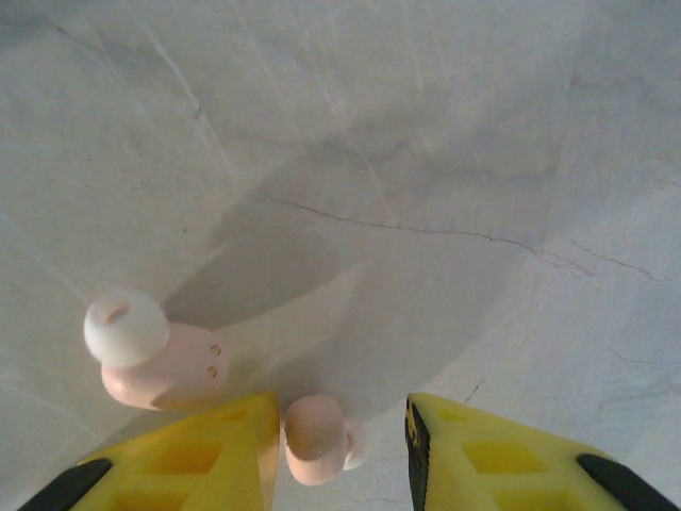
the table near (426, 160) further than 18 centimetres from cam
Yes or no?

no

What is the true 3D distance from the table near (426, 160) to pixel (508, 97)? Use cm.

around 2.6 centimetres

what depth is pixel (45, 256) at
Use cm.

around 6.8 centimetres

